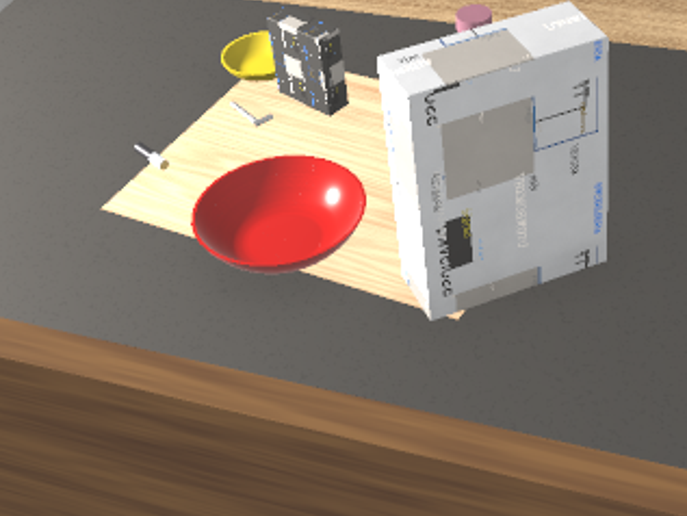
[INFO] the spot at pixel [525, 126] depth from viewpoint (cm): 97
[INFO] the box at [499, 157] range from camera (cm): 98
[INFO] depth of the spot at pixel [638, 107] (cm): 125
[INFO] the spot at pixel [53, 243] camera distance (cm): 119
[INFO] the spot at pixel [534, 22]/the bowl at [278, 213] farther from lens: bowl at [278, 213]
